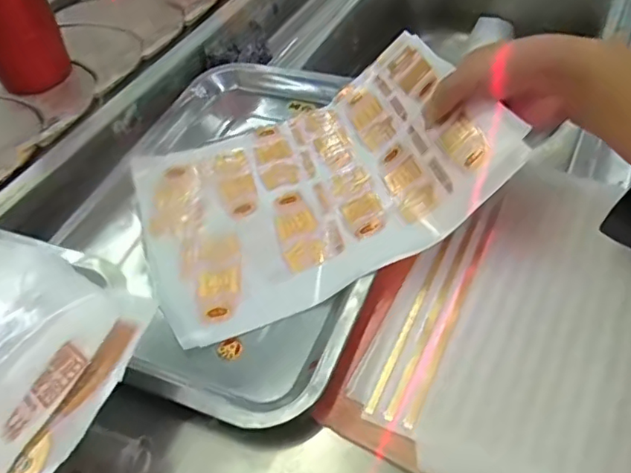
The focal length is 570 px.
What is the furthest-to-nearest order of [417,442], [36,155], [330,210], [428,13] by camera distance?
[428,13] > [36,155] > [330,210] > [417,442]

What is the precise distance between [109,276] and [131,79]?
28.4cm

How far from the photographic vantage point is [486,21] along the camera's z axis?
0.810 meters

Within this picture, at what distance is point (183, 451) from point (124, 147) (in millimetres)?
295

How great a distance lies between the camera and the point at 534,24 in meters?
0.773

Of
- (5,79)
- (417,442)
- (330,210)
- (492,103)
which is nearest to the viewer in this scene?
(417,442)

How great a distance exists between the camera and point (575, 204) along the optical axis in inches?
16.81

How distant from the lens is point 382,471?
0.331 metres

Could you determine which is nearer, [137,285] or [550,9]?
[137,285]

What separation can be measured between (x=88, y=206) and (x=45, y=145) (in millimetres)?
88

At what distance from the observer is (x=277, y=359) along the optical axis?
0.384m

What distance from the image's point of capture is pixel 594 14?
0.706 meters

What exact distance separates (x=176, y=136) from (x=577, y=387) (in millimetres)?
404

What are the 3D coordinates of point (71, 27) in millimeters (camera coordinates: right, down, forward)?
(-285, -244, 665)

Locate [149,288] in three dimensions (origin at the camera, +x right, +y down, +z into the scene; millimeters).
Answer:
(-128, 40, 438)

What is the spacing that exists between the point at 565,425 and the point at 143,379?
260 millimetres

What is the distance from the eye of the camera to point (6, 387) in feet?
1.073

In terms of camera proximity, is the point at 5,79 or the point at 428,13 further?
the point at 428,13

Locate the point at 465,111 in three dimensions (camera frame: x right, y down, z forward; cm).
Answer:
(11.3, -9.4, 42.6)

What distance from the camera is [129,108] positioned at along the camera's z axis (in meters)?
0.551

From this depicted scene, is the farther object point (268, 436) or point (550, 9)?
point (550, 9)

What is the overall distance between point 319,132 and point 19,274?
0.280m

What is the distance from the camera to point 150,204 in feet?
1.636
